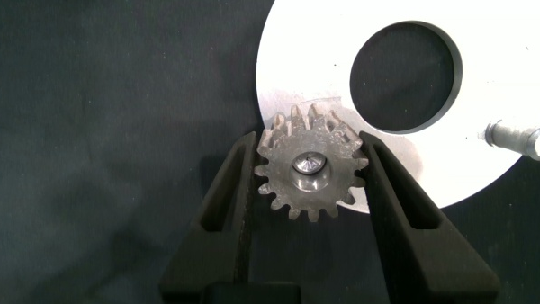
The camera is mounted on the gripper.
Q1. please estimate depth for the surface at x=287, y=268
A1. 17.3 cm.

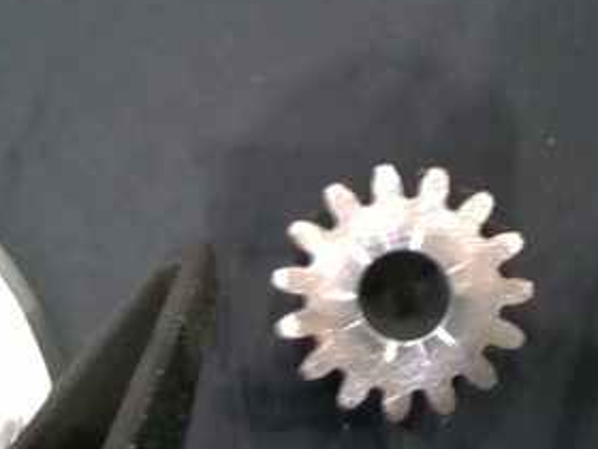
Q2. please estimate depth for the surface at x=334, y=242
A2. 12.0 cm.

